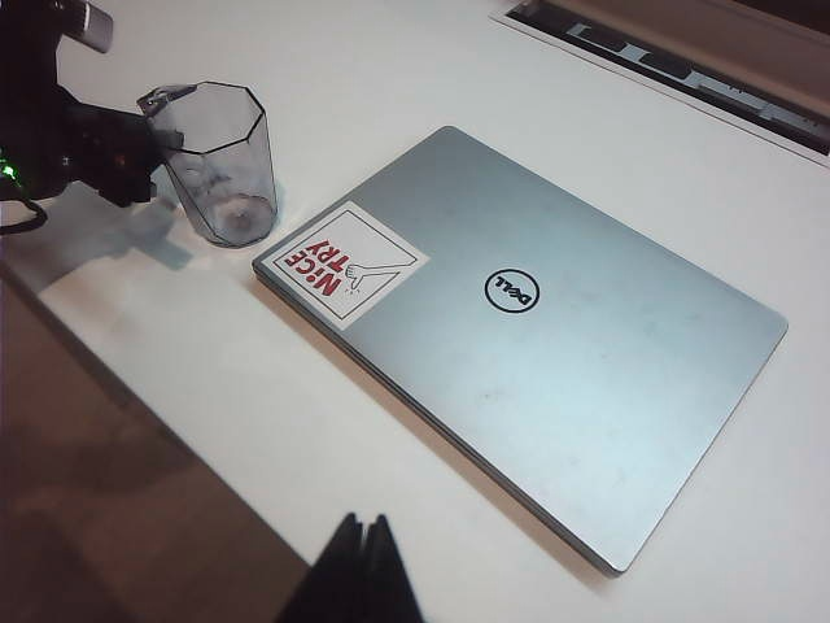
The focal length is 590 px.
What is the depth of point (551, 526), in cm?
34.4
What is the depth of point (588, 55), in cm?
64.2
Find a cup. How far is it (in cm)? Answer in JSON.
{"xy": [209, 126], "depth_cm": 44.4}
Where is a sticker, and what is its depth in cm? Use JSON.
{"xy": [344, 265], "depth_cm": 44.1}
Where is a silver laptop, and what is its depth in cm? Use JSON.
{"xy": [580, 360], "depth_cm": 39.6}
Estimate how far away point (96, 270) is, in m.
0.461
